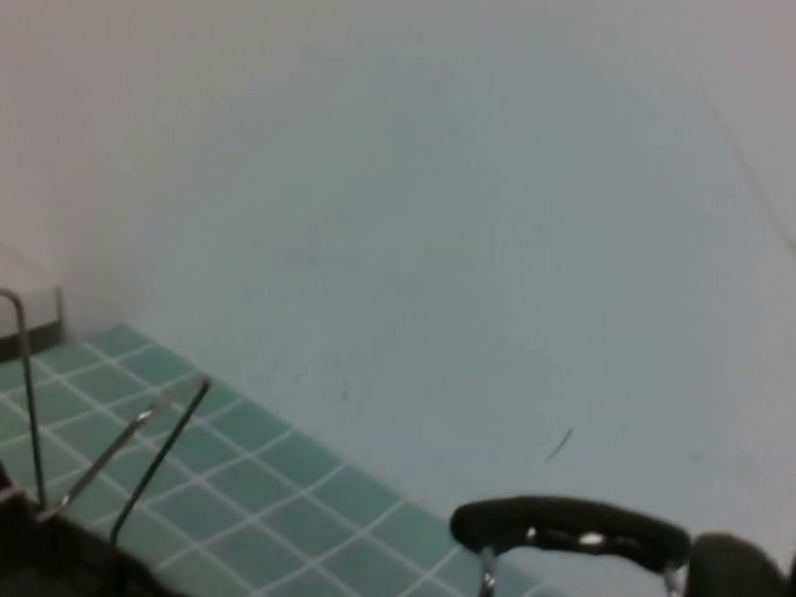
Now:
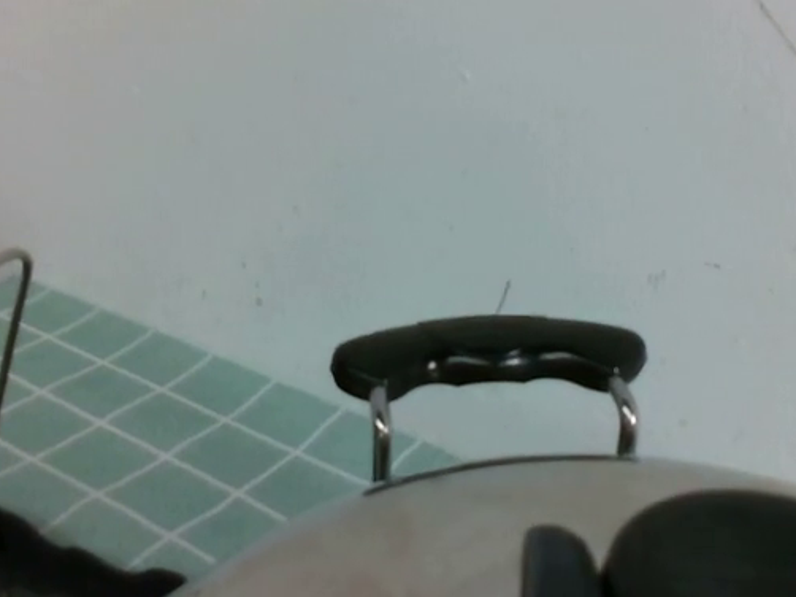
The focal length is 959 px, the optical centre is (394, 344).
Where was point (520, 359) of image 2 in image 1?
[596, 538]
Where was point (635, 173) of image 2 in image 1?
[694, 370]
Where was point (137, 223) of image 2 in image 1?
[247, 306]
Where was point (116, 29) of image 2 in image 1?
[265, 150]
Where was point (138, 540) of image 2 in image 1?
out of view
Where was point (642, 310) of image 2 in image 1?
[683, 477]
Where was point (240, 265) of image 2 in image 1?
[334, 361]
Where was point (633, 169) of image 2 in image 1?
[693, 366]
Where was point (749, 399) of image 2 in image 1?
hidden
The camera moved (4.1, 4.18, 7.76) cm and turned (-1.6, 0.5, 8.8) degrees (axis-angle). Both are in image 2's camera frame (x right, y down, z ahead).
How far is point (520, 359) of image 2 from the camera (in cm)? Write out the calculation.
In image 1: (596, 538)
Lens distortion: small
With the camera's turn undone = (596, 538) rotated by (1.6, -0.5, -8.8) degrees = (611, 478)
Parallax in y = 478 - 359 = 119 px
Pixels from centre = 478 - 344 = 134 px
Depth = (focal length × move down - pixels from centre × move ahead) / parallax = (959 × 4.18 - 134 × 7.76) / 119 = (4008.62 - 1039.84) / 119 = 2968.78 / 119 = 24.9 cm
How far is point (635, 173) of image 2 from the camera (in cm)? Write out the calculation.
In image 1: (694, 370)
Lens distortion: small
With the camera's turn undone = (694, 370) rotated by (1.6, -0.5, -8.8) degrees = (683, 298)
Parallax in y = 298 - 173 = 125 px
Pixels from centre = 298 - 344 = -46 px
Depth = (focal length × move down - pixels from centre × move ahead) / parallax = (959 × 4.18 - (-46) × 7.76) / 125 = (4008.62 - (-356.96)) / 125 = 4365.58 / 125 = 34.9 cm
